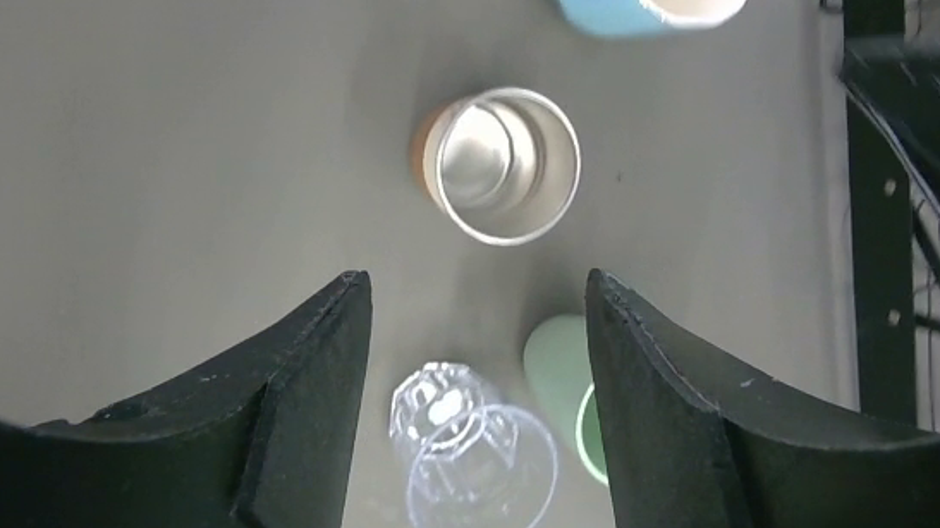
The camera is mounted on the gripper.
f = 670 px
Sideways direction for the mint green tumbler to reach alignment with the gripper, in image terms: left.
Side of the silver metal cup the gripper is on (as seen in the image): left
The way the silver metal cup must go, vertically in the frame, to land at the mint green tumbler is down.
